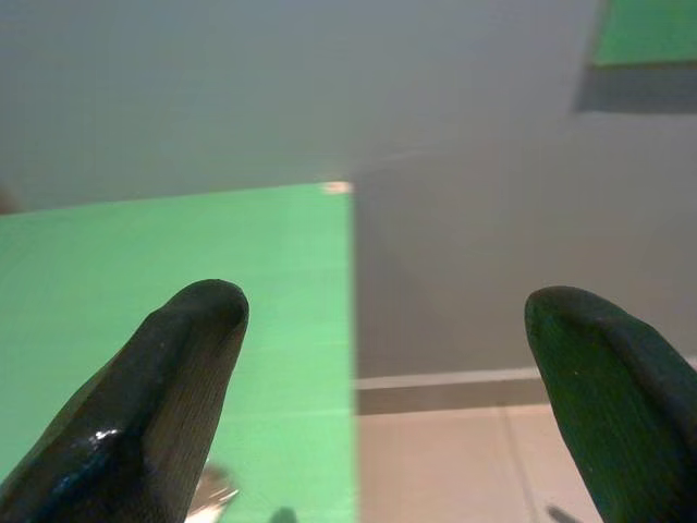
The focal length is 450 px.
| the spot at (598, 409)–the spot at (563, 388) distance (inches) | 0.4 |
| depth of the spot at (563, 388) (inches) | 3.4 |
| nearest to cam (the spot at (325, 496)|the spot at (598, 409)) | spot at (598, 409) |
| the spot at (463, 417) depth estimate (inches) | 32.5 |
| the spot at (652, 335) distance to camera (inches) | 2.8 |
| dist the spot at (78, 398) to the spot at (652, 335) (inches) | 3.6 |
